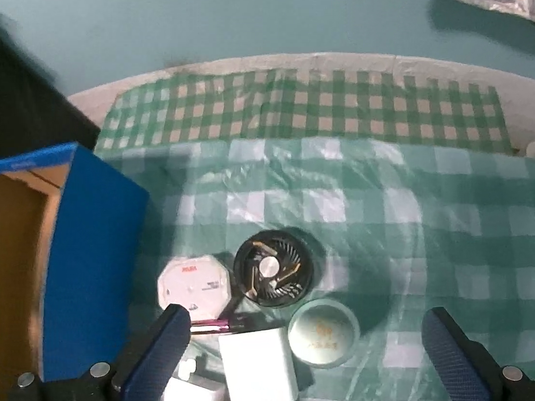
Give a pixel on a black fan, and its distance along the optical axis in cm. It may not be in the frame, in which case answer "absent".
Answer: <274, 270>, 21.5 centimetres
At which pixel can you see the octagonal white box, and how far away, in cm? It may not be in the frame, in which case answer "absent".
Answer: <194, 285>, 22.6 centimetres
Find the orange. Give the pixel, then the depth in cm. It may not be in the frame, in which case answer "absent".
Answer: absent
